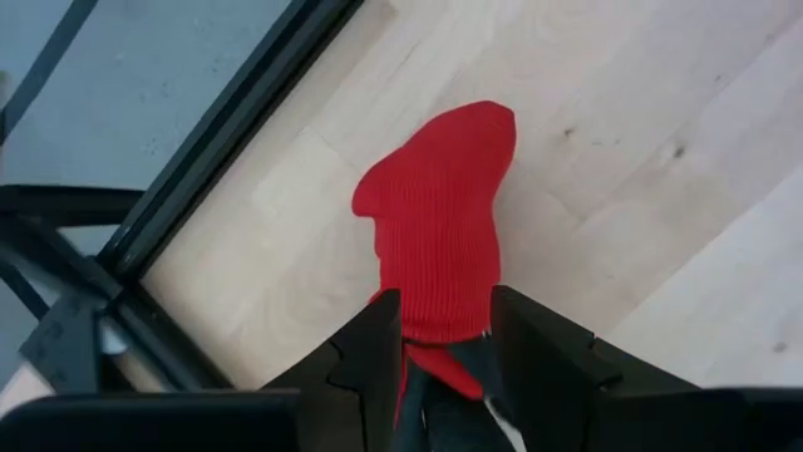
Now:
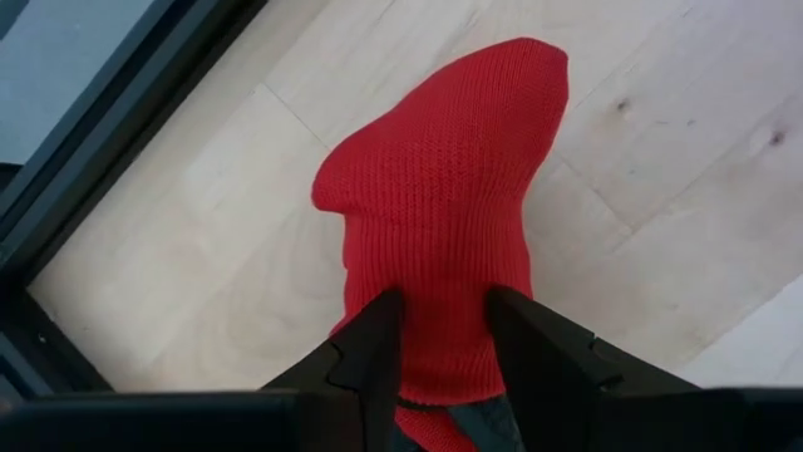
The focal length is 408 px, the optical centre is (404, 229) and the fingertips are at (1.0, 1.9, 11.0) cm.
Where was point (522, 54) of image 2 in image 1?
[485, 112]
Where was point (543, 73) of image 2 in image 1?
[499, 124]
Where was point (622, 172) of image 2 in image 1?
[571, 179]
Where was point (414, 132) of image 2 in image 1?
[418, 163]
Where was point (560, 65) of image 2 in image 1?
[509, 119]
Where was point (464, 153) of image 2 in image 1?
[450, 180]
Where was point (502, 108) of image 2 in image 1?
[471, 146]
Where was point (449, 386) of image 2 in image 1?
[445, 329]
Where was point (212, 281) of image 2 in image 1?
[275, 271]
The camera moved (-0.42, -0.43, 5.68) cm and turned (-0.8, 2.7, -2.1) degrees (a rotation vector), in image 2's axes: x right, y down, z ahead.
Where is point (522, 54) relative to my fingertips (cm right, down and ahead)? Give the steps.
Match in image 1: (485, 112)
Lens distortion: small
With the camera's turn undone = (485, 112) rotated by (0.8, -2.7, 2.1) degrees = (470, 110)
Disparity in y = 110 - 54 = 56 px
Pixels from centre = 110 - 229 = -119 px
Depth = (focal length * move down - pixels from centre * move ahead) / disparity = (408 * (-0.43) - (-119) * 5.68) / 56 = (-175.44 - (-675.92)) / 56 = 500.48 / 56 = 8.9 cm
Right of the camera = (x - centre x) * depth / focal length = (522 - 404) * 8.9 / 408 = 2.6 cm
Down from the camera = (y - centre y) * depth / focal length = (54 - 229) * 8.9 / 408 = -3.8 cm
From the fingertips = (right, down, depth) - fingertips = (2.6, -3.8, 8.9) - (1.0, 1.9, 11.0) = (1.6, -5.7, -2.1) cm
Between the fingers? no
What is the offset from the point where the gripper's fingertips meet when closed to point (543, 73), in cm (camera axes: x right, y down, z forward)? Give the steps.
Match in image 1: (499, 124)
Lens distortion: small
With the camera's turn undone = (499, 124) rotated by (0.8, -2.7, 2.1) degrees = (483, 122)
Disparity in x = 483 - 543 = -60 px
Pixels from centre = 483 - 404 = 79 px
Depth = (focal length * move right - pixels from centre * move ahead) / disparity = (408 * (-0.42) - 79 * 5.68) / (-60) = (-171.36 - 448.72) / (-60) = -620.08 / (-60) = 10.3 cm
Right of the camera = (x - centre x) * depth / focal length = (543 - 404) * 10.3 / 408 = 3.5 cm
Down from the camera = (y - centre y) * depth / focal length = (73 - 229) * 10.3 / 408 = -3.9 cm
From the fingertips = (right, down, depth) - fingertips = (3.5, -3.9, 10.3) - (1.0, 1.9, 11.0) = (2.5, -5.8, -0.7) cm
Between the fingers? no
